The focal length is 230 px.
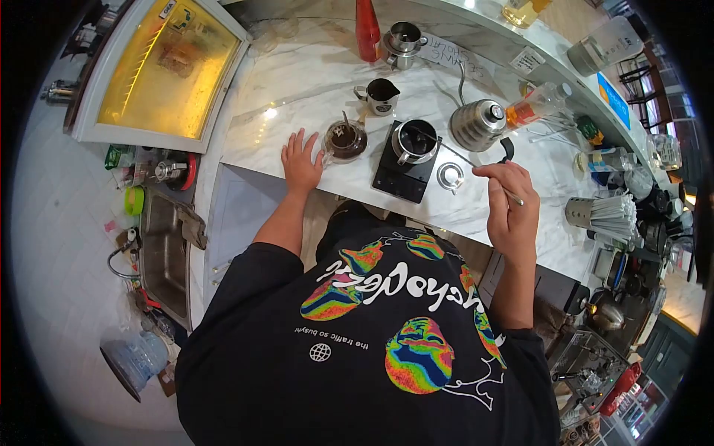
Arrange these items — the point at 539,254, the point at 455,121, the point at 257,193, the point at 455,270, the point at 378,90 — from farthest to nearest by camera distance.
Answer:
the point at 257,193
the point at 539,254
the point at 455,121
the point at 378,90
the point at 455,270

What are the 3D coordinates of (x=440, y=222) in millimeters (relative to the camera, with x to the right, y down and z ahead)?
(208, -23, 585)

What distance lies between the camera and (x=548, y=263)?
0.57 metres

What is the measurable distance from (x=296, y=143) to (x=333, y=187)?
0.16 metres

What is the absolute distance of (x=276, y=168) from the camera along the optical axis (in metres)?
0.59

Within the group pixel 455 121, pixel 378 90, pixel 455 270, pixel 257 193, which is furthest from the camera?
pixel 257 193

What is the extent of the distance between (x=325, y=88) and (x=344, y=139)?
176 mm

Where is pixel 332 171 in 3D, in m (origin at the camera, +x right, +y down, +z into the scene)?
(-0.077, -0.157, 0.581)

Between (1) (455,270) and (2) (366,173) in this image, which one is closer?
(1) (455,270)

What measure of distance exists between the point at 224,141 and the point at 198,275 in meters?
0.48

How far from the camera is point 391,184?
1.846ft

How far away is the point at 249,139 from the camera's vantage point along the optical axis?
0.59m

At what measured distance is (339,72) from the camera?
0.54m

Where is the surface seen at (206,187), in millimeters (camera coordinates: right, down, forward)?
(-515, -147, 620)

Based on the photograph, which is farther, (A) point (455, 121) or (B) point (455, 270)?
(A) point (455, 121)

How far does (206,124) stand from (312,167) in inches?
15.49

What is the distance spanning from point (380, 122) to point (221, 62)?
21.16 inches

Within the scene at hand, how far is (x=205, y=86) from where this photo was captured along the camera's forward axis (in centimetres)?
44.3

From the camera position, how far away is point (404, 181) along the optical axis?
553mm

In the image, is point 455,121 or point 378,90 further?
point 455,121

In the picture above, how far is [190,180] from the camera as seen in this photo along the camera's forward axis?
0.60 meters

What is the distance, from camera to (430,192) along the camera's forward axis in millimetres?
568

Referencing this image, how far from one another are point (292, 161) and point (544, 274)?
110.8cm
